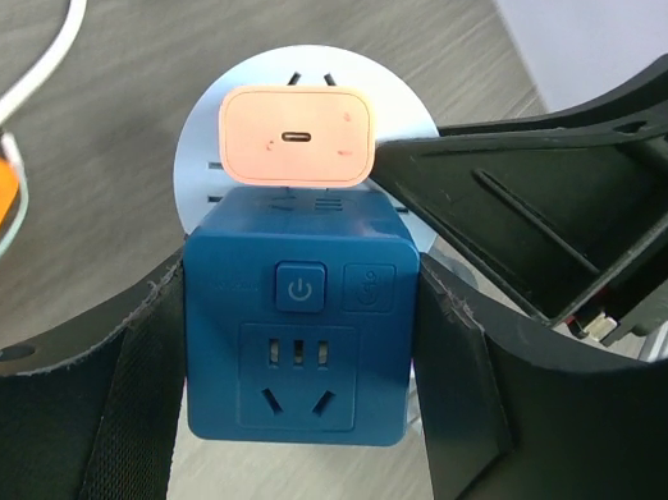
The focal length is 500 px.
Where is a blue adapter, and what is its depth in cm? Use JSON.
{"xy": [303, 275], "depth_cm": 12.1}
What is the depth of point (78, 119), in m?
0.248
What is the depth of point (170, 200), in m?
0.268
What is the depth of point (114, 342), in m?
0.081
